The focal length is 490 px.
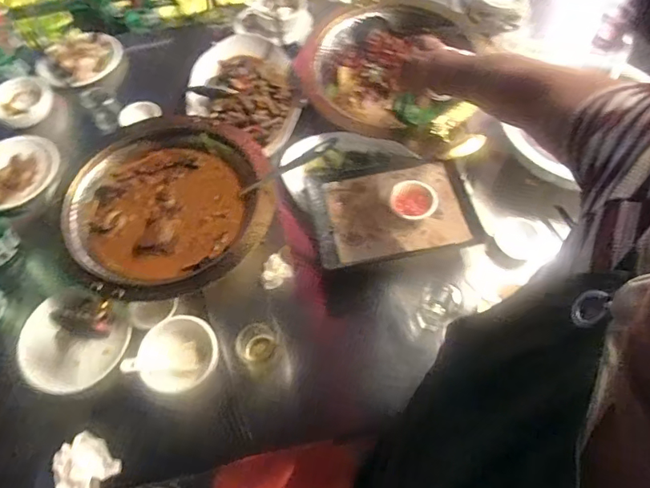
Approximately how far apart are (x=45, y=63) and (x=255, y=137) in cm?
48.6

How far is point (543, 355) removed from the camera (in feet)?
0.882

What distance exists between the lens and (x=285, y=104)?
905 mm

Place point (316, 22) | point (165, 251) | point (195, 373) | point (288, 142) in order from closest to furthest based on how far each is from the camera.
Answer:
1. point (195, 373)
2. point (165, 251)
3. point (288, 142)
4. point (316, 22)

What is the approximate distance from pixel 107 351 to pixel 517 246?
627mm

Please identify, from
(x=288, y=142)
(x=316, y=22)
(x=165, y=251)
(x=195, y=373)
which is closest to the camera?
(x=195, y=373)

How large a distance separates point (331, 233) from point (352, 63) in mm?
363

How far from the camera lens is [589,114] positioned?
366 mm

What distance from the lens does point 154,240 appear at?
785 mm

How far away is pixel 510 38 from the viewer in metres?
0.903

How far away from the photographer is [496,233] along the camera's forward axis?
0.756 m

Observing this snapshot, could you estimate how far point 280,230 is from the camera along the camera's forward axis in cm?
80.4

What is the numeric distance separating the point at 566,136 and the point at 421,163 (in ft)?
1.420

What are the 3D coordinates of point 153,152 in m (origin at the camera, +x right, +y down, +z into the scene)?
(-0.297, -0.158, 0.845)

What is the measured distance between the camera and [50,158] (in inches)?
35.07

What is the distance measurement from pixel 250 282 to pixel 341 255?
0.512 feet

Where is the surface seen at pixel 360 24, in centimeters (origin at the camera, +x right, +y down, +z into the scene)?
(6.7, -41.7, 92.8)

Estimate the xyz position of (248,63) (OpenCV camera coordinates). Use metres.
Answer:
(-0.149, -0.350, 0.946)

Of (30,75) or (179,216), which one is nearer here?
(179,216)

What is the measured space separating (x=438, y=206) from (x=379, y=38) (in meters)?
0.380

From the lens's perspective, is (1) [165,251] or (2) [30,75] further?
(2) [30,75]

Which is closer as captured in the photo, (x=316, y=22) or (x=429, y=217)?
(x=429, y=217)

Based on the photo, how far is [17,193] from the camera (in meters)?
0.853
